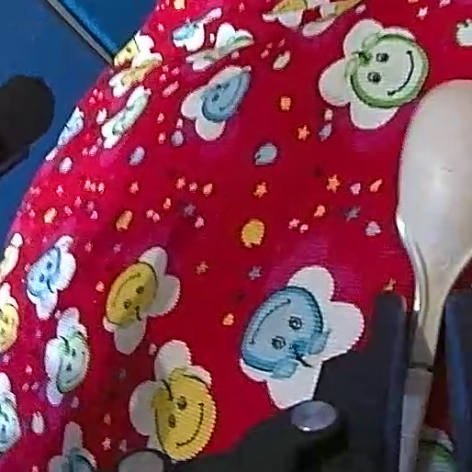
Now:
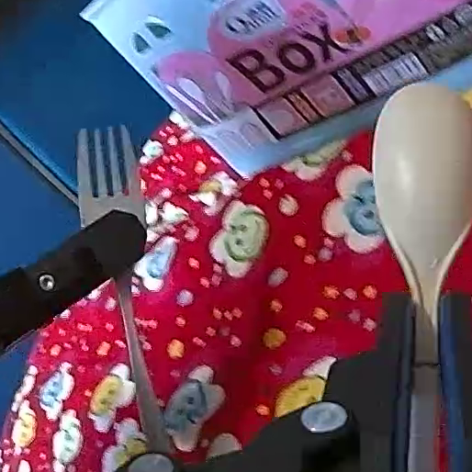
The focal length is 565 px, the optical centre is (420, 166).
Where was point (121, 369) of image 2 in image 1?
[155, 255]
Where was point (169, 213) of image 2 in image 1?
[225, 37]
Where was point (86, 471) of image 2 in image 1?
[99, 412]
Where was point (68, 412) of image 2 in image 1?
[68, 312]
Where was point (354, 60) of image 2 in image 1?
out of view
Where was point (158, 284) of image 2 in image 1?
[219, 130]
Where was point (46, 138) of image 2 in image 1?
out of view
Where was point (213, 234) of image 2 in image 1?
[321, 63]
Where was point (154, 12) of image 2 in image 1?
out of view
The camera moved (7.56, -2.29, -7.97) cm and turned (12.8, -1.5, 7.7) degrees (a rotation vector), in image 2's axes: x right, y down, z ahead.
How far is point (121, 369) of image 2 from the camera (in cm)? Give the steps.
In image 1: (155, 255)
Lens distortion: too large to triangulate
Estimated depth ≈ 25.5 cm
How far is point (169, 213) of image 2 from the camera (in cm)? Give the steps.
In image 1: (225, 37)
Lens distortion: too large to triangulate
Estimated depth ≈ 35.5 cm
